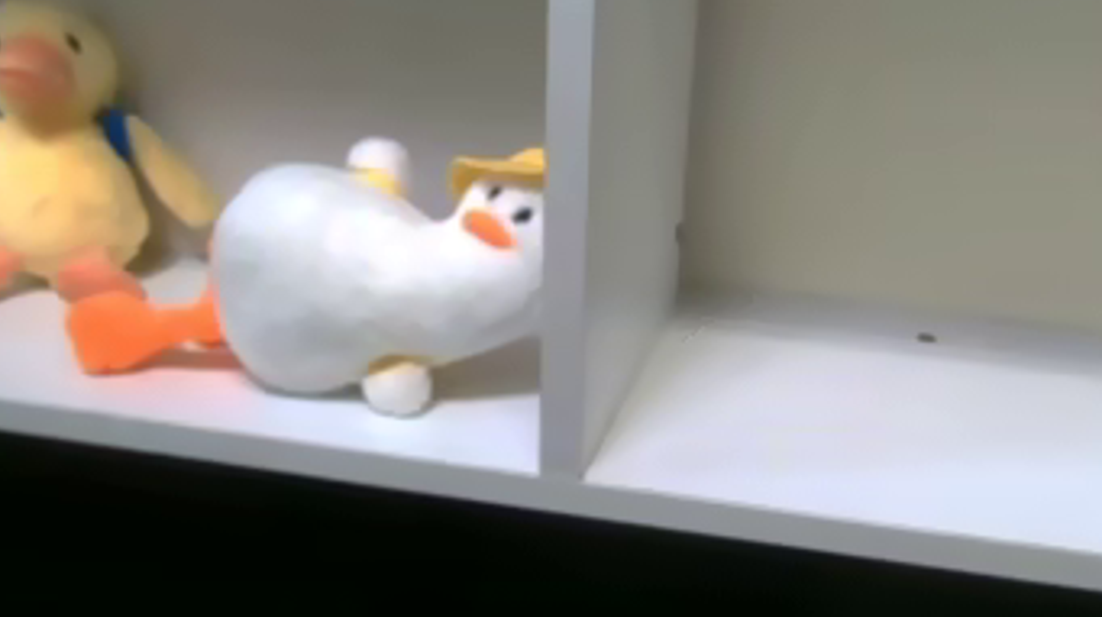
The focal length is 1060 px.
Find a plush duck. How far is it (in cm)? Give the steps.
Pixel: (366, 292)
Endpoints: (299, 393), (313, 167)
Size in pixels = sqrt((313 - 299)**2 + (393 - 167)**2) = 226 px
Physical size ~ 7.5 cm
Depth = focal length * physical size / size in pixels = 1060 * 7.5 / 226 = 35.2 cm
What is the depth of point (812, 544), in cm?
31.9
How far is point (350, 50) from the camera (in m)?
0.441
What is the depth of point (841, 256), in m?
0.474
